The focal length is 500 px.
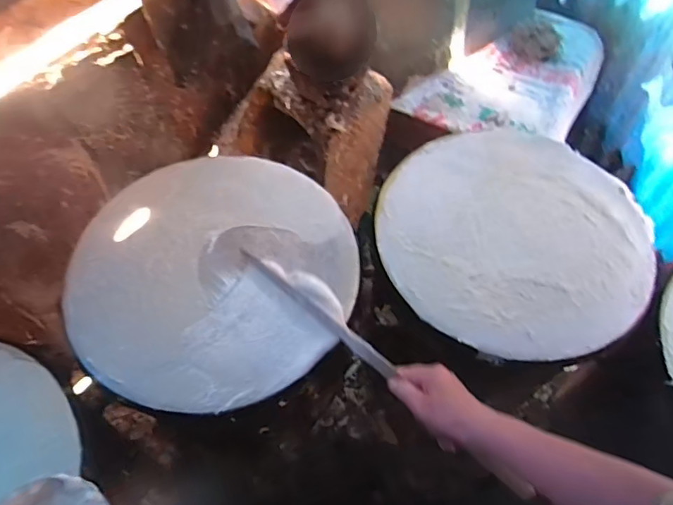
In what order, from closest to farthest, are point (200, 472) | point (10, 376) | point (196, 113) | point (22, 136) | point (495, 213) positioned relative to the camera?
1. point (10, 376)
2. point (495, 213)
3. point (22, 136)
4. point (196, 113)
5. point (200, 472)

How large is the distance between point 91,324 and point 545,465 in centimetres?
53.0

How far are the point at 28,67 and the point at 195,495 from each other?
3.297 ft

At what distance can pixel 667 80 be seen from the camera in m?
1.137

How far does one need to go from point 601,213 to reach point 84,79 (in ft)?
2.675

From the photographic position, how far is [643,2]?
106.1 centimetres

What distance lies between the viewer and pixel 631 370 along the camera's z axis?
724 mm

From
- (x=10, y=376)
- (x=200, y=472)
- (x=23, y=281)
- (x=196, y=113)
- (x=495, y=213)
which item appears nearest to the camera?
(x=10, y=376)

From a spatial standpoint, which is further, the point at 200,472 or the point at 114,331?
the point at 200,472

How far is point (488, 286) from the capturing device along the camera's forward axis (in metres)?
0.650

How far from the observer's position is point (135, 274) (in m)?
0.657

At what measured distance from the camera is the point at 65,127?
0.834m

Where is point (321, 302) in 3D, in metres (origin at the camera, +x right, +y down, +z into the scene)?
(-0.018, 0.061, 0.612)

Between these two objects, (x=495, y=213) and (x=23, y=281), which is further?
(x=23, y=281)

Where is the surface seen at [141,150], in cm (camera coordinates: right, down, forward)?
(-37.6, -19.6, 97.4)

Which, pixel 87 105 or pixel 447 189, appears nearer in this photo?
pixel 447 189

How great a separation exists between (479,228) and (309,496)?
86.8 centimetres

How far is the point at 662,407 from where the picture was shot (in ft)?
2.156

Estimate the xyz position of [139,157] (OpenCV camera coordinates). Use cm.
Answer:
(-38.1, -18.4, 98.1)

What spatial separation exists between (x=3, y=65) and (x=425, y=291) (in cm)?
67.8

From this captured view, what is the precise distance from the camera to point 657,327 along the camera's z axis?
0.667 metres

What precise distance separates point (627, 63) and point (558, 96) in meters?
0.292

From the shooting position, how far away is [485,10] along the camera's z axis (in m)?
1.064
